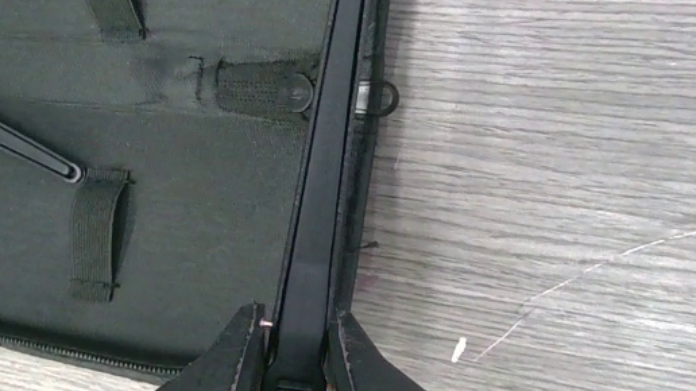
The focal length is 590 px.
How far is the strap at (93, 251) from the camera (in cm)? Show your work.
True size ≈ 4.6 cm
Edges: (88, 299), (103, 171)
Size in pixels = √((103 - 88)² + (299 - 171)²) = 129 px
Distance = focal length × true size / size in pixels = 590 × 4.6 / 129 = 21.0 cm
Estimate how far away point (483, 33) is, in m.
0.164
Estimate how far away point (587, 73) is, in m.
0.159
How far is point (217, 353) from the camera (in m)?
0.110
